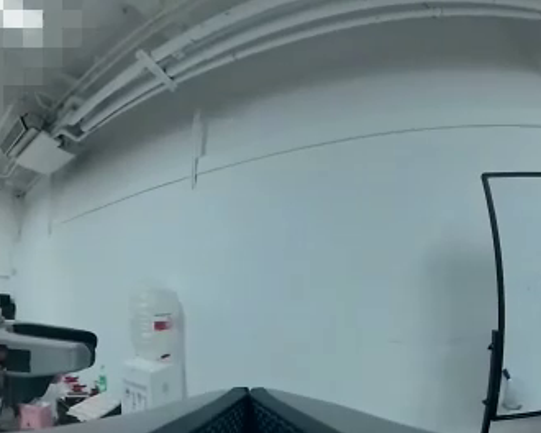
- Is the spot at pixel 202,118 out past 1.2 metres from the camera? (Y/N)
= Y
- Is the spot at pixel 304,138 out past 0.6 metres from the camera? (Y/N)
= Y
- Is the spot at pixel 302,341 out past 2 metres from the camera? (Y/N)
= N
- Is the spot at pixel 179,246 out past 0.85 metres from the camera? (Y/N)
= Y
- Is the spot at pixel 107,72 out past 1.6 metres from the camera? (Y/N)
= Y
